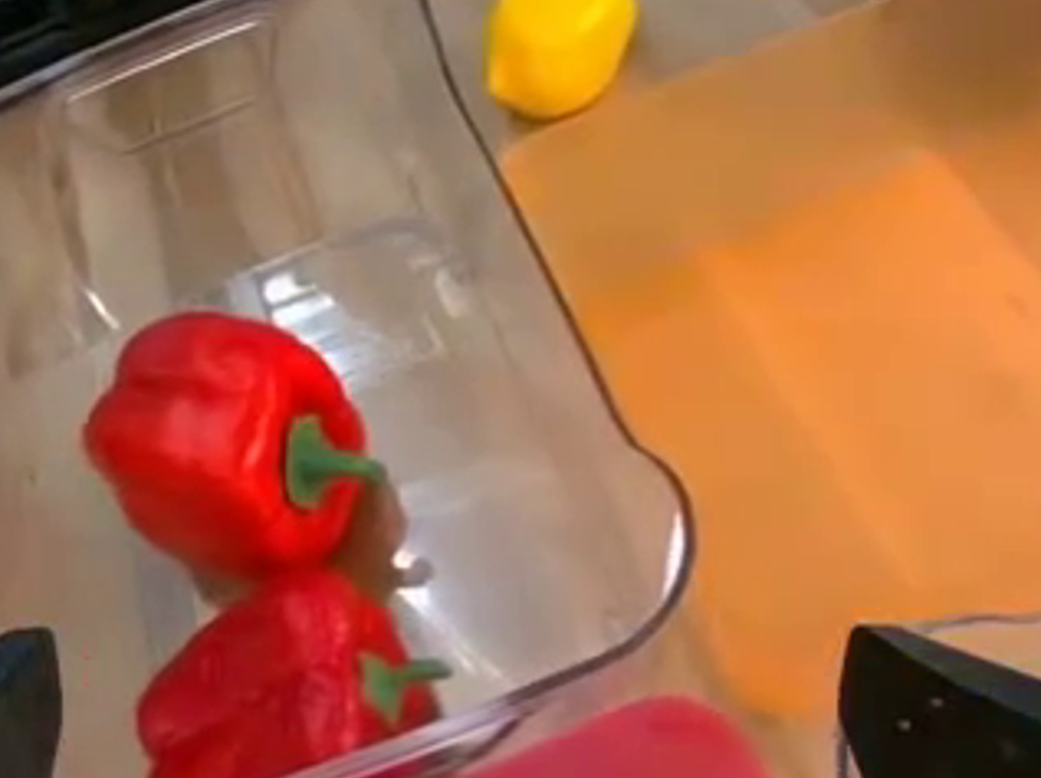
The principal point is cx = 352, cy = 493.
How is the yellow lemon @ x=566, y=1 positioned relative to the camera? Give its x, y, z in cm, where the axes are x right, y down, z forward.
[7.2, -18.3, 39.9]
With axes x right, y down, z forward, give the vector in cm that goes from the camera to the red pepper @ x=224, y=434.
[-4.1, -1.6, 29.9]
